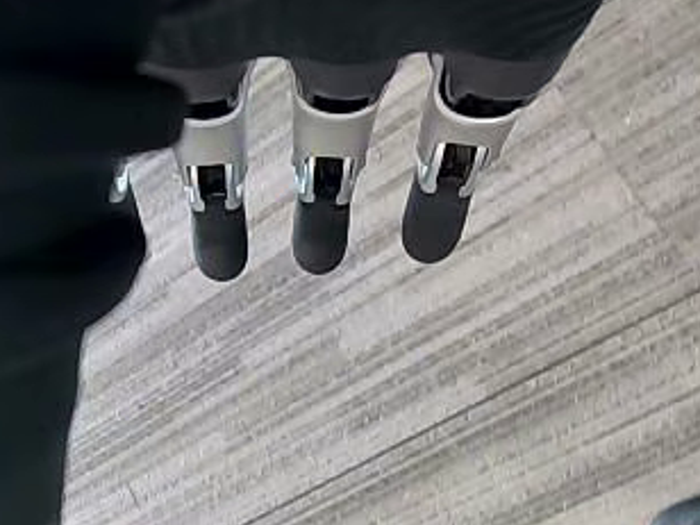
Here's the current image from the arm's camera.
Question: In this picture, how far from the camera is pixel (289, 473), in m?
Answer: 0.649 m.

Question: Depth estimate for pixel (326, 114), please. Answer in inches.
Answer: 6.1 in.

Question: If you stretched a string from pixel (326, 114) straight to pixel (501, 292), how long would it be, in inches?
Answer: 19.2 in.

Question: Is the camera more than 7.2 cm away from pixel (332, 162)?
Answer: Yes.

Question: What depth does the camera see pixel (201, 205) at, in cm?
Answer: 18.3 cm.

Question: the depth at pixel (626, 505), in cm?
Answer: 55.0 cm.

